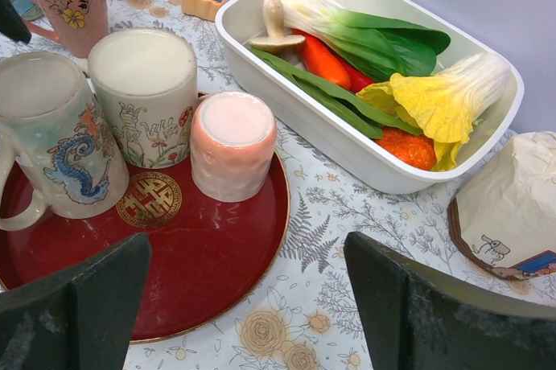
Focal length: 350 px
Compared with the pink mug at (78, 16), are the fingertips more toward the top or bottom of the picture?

The fingertips are closer to the bottom edge than the pink mug at (78, 16).

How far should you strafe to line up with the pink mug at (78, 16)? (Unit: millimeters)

Roughly 205mm left for the pink mug at (78, 16).

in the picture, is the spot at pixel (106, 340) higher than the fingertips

No.

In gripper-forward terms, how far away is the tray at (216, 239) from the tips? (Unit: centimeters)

About 11.8cm, forward only.

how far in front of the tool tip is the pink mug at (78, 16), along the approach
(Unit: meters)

Roughly 0.352m.

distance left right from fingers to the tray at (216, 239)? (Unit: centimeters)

My estimate is 3.3cm left.

